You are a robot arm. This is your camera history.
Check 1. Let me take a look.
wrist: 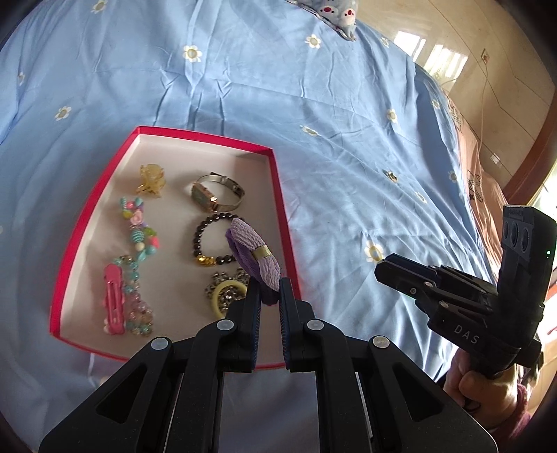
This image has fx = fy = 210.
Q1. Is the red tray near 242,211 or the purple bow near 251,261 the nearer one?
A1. purple bow

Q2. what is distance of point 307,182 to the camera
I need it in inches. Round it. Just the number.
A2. 13

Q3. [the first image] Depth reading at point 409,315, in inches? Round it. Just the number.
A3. 8

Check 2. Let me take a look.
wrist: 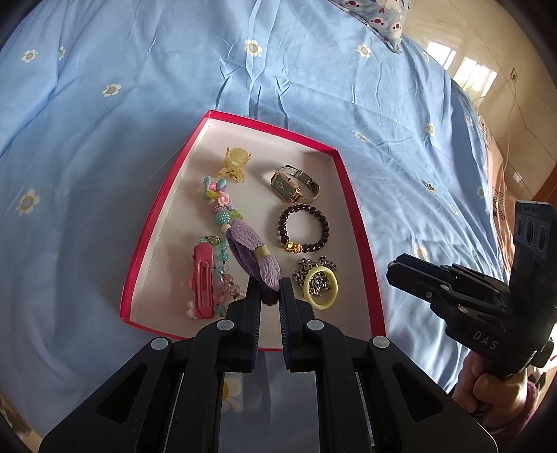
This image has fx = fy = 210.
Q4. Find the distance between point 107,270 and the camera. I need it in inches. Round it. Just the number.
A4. 6

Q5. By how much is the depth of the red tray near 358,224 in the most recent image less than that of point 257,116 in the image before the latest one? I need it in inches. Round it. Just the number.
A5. 7

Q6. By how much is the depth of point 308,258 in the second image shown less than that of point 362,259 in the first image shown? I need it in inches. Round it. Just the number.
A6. 2

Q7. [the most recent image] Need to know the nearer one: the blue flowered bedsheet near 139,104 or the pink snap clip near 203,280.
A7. pink snap clip

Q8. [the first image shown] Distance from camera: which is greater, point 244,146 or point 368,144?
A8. point 368,144

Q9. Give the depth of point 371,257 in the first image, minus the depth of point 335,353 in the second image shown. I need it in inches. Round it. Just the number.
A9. 8

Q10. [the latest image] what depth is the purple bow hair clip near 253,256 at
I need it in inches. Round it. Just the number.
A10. 5

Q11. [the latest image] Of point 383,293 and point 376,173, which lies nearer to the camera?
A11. point 383,293

